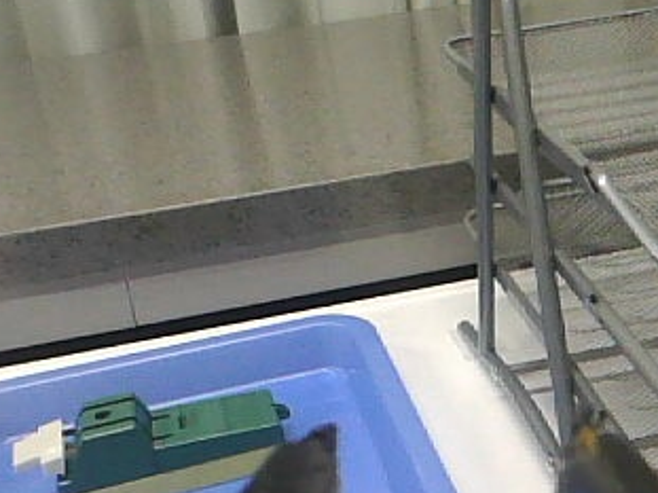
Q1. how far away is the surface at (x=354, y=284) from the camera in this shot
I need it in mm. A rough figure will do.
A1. Roughly 756 millimeters.

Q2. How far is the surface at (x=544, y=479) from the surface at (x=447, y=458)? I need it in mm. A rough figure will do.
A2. Roughly 58 millimeters.

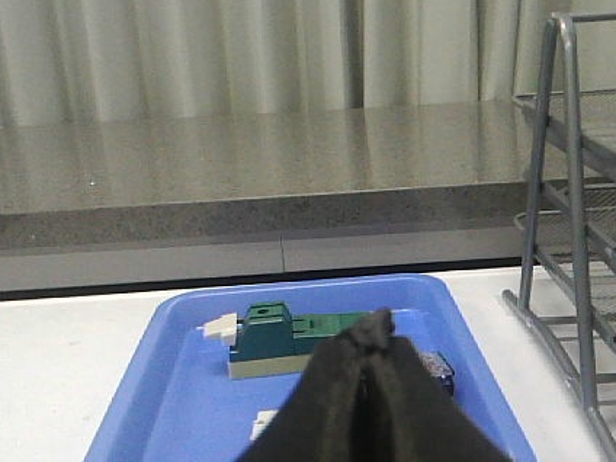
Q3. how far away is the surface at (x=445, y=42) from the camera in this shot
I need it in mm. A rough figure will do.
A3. Roughly 1230 millimeters.

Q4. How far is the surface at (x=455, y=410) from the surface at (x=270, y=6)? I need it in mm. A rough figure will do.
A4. Roughly 1197 millimeters.

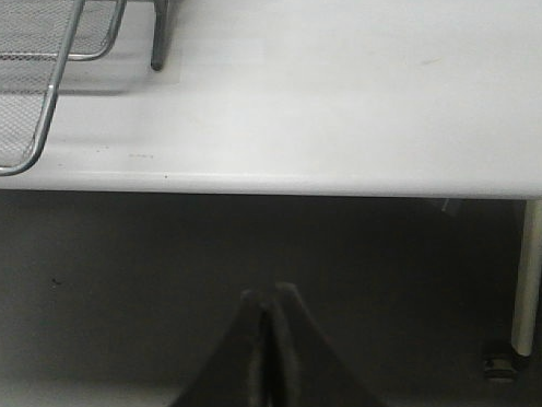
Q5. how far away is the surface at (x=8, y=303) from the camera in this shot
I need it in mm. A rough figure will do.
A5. Roughly 1173 millimeters.

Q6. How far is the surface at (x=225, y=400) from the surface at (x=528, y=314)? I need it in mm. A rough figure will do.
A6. Roughly 963 millimeters.

